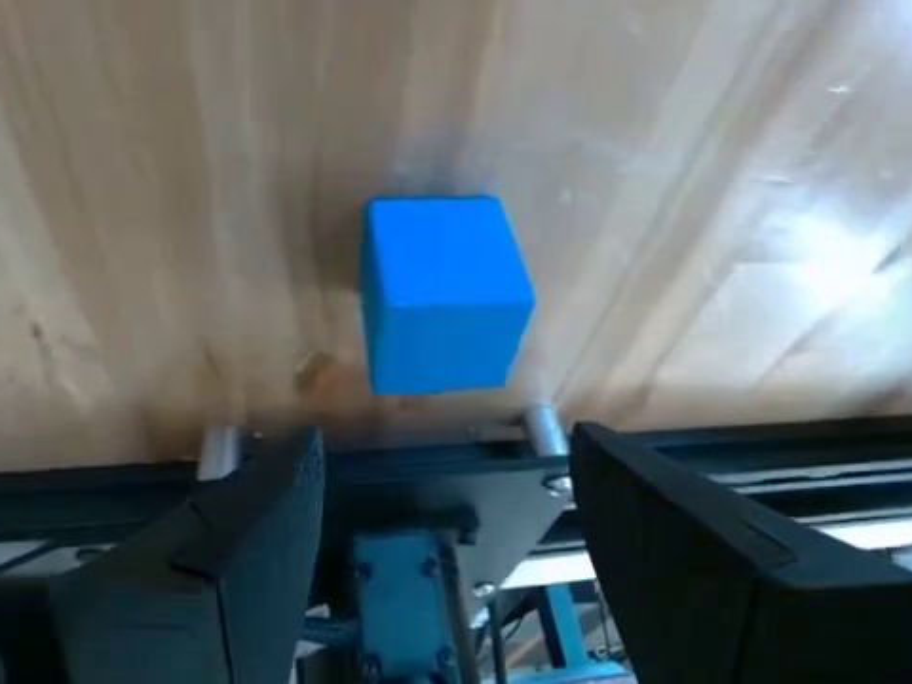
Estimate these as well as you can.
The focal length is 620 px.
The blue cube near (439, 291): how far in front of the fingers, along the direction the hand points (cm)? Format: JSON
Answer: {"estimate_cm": 1.4}
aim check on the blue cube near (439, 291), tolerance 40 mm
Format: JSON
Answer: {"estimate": true}
